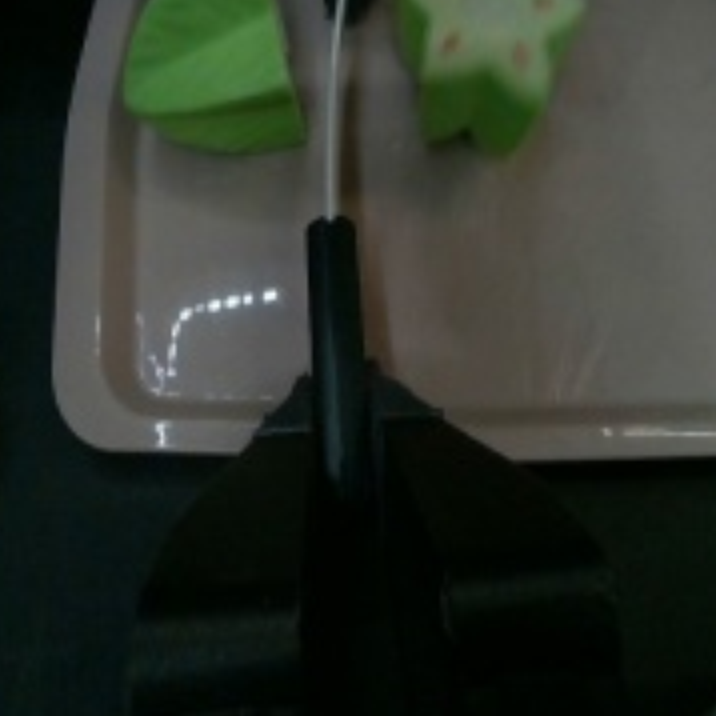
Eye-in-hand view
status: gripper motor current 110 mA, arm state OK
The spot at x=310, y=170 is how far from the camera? about 19.0 cm
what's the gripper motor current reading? The gripper motor current is 110 mA.
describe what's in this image A black gripper holds a black-handled tool with a thin pale blade over a pinkish-beige tray, with a green wedge-shaped piece on one side and a green star-shaped piece on the other.
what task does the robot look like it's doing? It looks like it's cutting green toy-like produce with a knife.
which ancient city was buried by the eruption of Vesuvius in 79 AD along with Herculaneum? Pompeii
